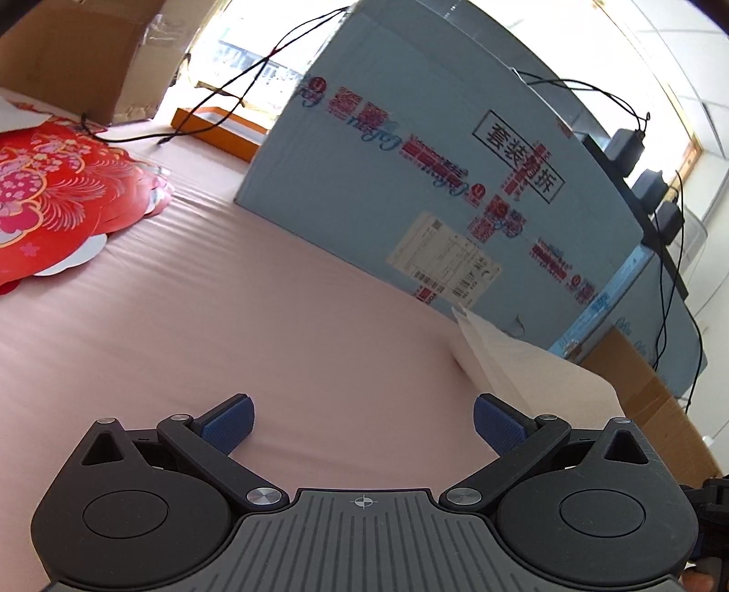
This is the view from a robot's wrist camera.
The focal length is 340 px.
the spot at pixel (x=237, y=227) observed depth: 11 in
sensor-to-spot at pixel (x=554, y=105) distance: 105 in
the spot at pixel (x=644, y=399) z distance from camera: 13 in
